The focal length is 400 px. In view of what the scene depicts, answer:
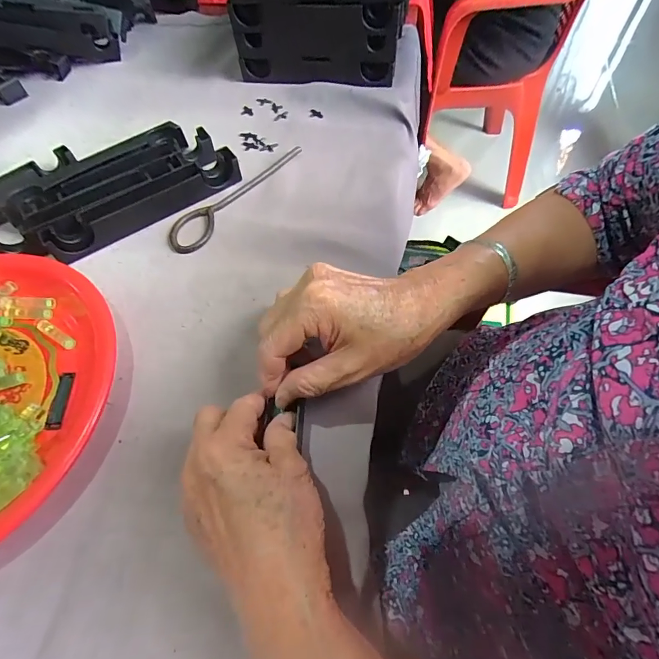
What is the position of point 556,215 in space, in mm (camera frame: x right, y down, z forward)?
(177, -88, 313)

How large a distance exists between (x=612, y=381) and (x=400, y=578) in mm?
230

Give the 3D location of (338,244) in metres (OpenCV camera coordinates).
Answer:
(0.009, -0.080, 0.378)

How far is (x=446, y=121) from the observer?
131.5cm

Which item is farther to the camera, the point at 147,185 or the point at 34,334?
the point at 147,185

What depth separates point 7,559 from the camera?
260 millimetres

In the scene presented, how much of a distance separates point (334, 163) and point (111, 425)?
337 millimetres

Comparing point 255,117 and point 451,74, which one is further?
point 451,74

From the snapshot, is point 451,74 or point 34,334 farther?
point 451,74

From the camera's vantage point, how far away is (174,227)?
396 millimetres

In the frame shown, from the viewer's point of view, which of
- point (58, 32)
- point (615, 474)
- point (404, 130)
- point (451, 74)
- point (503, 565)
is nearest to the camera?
point (615, 474)

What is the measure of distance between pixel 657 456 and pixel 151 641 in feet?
0.93

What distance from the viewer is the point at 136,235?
400 millimetres

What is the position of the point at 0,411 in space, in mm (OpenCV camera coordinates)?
(-238, 59, 291)

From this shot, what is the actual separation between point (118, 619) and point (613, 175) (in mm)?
443

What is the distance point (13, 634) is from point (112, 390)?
0.15m

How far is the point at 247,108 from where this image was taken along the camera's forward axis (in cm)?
50.2

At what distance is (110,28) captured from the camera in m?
0.55

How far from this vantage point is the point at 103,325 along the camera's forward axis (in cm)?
34.5

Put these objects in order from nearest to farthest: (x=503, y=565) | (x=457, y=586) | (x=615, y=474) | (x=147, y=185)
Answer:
(x=615, y=474), (x=503, y=565), (x=457, y=586), (x=147, y=185)

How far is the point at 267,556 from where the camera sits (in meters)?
0.18

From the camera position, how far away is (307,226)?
1.291 ft

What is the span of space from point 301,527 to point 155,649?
13.3cm
